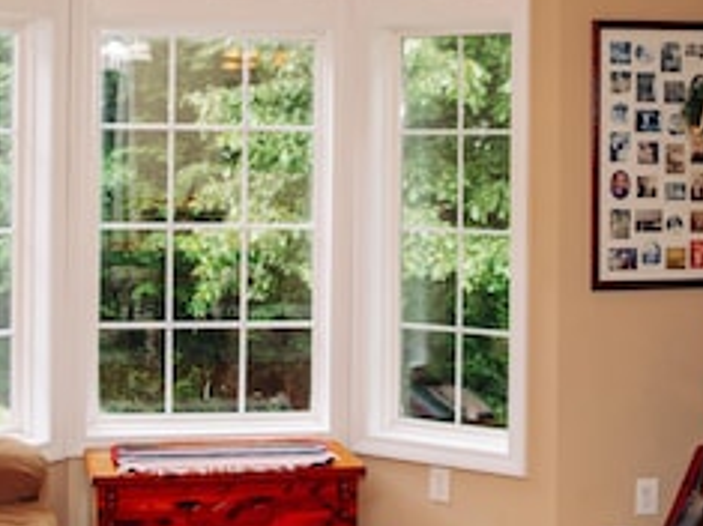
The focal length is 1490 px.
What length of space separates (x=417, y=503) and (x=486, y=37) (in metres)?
1.69

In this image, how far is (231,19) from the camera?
5440 mm

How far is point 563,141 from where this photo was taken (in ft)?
16.6

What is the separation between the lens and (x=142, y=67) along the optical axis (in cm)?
546

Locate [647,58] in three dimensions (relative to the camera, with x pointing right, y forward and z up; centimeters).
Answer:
(102, 509, 71)

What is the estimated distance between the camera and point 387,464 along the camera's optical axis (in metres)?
5.46

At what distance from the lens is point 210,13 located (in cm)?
543

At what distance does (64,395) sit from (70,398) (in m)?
0.03

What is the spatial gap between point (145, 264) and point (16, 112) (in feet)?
2.36

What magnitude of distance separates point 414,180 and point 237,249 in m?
0.71

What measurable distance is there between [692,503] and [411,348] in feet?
3.77

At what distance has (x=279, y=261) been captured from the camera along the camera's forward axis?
5584 mm

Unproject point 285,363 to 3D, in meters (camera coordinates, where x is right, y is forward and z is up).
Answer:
(-0.24, 5.61, -0.37)

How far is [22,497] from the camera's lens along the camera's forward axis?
4498mm

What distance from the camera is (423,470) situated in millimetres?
5382

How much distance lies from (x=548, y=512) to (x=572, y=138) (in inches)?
50.3

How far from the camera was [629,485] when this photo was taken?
5149 millimetres

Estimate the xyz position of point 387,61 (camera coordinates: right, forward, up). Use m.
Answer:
(0.13, 5.45, 0.74)
